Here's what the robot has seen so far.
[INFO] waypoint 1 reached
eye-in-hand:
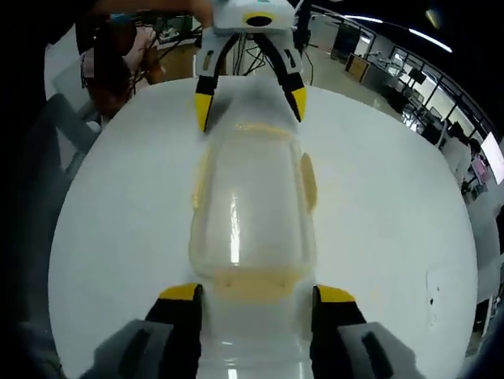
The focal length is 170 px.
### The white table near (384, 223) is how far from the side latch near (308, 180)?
120 mm

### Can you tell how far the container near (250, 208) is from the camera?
163 mm

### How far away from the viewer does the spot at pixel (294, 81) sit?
182 mm

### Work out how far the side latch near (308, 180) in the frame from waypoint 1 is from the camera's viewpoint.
189 mm

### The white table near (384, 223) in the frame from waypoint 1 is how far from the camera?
170 mm

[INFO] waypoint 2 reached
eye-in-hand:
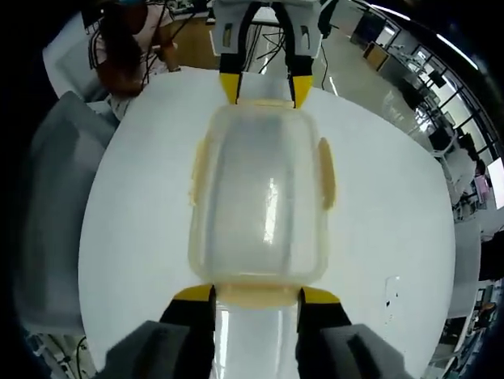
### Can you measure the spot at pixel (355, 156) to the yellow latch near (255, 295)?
324 mm

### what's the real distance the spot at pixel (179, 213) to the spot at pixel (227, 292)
146 mm

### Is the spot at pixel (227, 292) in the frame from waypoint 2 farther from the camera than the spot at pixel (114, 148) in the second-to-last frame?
no

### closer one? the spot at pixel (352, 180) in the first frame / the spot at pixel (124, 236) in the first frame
the spot at pixel (124, 236) in the first frame

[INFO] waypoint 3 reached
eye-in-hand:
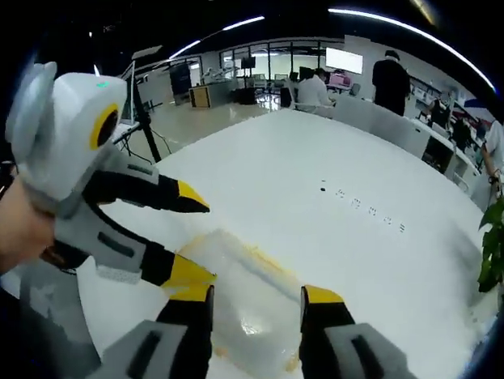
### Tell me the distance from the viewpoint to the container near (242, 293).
207 mm

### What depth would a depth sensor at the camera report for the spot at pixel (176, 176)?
450 mm

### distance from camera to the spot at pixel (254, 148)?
540 mm

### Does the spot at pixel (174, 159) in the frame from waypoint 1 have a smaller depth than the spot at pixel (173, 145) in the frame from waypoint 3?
yes

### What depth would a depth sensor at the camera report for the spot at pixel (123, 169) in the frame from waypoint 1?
179 mm

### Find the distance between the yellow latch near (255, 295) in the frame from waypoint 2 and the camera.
104 mm

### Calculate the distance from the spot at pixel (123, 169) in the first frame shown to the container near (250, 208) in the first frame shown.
177 mm

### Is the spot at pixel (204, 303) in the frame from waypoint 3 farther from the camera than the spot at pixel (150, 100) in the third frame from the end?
no

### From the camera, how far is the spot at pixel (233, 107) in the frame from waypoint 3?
4268 mm

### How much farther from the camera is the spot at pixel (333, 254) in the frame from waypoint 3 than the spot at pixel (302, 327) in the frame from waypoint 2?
184 mm

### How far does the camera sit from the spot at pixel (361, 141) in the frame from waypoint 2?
322 mm

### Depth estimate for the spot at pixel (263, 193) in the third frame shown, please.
368 mm

